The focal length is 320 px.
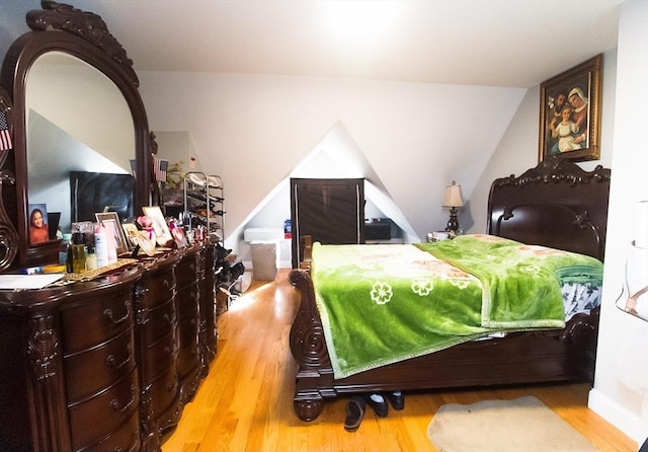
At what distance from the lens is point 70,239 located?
136 centimetres

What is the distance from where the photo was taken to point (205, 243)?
7.07ft

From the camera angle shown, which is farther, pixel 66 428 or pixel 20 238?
pixel 20 238

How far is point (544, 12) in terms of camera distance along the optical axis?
6.14 ft

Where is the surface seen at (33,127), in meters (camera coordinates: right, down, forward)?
(-1.28, -0.43, 1.39)

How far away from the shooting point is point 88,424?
1.11 m

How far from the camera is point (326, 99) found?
10.4 feet

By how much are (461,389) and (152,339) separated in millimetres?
1841

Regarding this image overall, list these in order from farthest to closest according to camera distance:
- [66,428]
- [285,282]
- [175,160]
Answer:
[285,282] > [175,160] > [66,428]

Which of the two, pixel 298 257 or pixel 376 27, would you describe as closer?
pixel 376 27

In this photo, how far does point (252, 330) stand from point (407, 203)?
8.55ft

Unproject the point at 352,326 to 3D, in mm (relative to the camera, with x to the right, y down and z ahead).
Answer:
(161, 564, 1772)

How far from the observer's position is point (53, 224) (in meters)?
1.48

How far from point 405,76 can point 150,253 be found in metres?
2.54

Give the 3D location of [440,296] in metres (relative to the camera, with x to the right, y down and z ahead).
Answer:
(0.67, 0.40, 1.82)

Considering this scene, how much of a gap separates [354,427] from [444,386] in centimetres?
62

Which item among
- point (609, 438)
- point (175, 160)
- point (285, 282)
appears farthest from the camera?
point (285, 282)

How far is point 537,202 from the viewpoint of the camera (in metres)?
2.82

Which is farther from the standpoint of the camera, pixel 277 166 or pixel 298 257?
pixel 298 257

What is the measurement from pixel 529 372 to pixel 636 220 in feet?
4.03

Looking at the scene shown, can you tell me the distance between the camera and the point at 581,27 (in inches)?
80.3

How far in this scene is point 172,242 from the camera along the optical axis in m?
1.87

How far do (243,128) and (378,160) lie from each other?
159cm
